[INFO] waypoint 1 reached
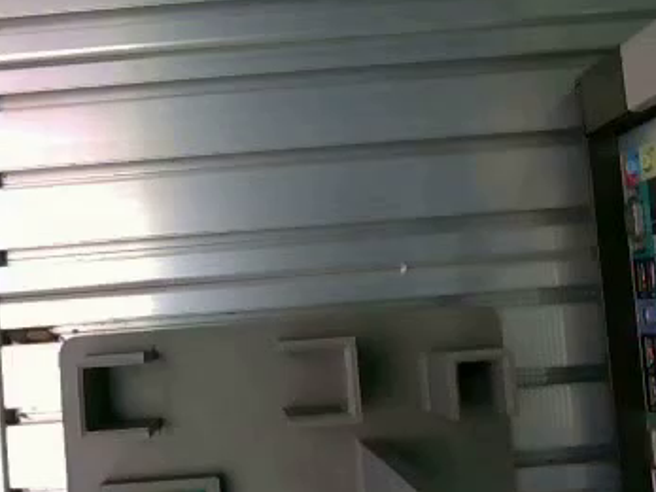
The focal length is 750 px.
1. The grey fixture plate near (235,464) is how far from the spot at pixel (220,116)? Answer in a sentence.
The vector from the spot at pixel (220,116) to the grey fixture plate near (235,464) has a length of 17.3 cm.
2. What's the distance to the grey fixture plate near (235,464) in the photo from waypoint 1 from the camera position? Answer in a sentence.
The grey fixture plate near (235,464) in the photo from waypoint 1 lies at roughly 35.6 cm from the camera.
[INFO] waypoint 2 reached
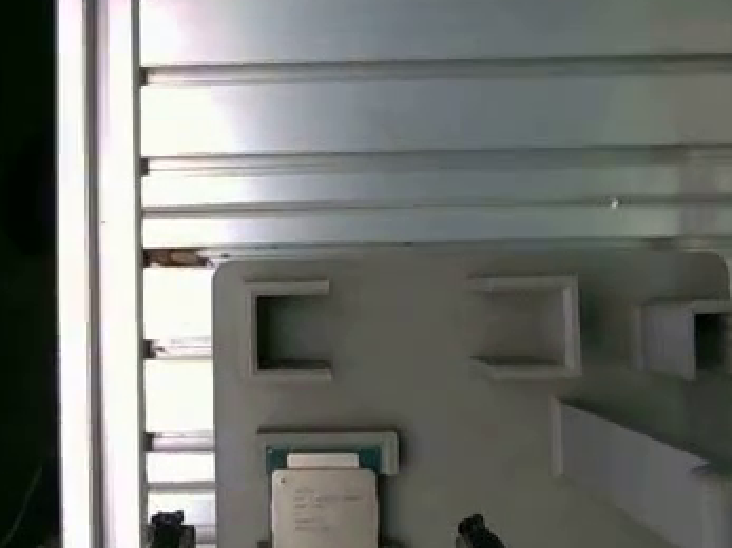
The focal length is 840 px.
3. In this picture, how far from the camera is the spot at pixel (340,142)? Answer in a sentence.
Relative to the camera, the spot at pixel (340,142) sits at a depth of 36.3 cm.
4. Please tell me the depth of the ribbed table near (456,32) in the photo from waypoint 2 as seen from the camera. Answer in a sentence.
The depth of the ribbed table near (456,32) in the photo from waypoint 2 is 36.8 cm.
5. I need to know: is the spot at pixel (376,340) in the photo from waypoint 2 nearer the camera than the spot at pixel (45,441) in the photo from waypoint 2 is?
yes
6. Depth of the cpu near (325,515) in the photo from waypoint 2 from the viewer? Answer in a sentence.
The depth of the cpu near (325,515) in the photo from waypoint 2 is 34.1 cm.
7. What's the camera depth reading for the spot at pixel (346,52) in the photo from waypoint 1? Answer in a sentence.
Along the camera's viewing axis, the spot at pixel (346,52) in the photo from waypoint 1 is 38.9 cm out.
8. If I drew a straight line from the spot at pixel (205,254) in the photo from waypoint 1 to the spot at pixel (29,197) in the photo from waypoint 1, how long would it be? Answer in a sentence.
The spot at pixel (205,254) in the photo from waypoint 1 and the spot at pixel (29,197) in the photo from waypoint 1 are 9.3 cm apart.
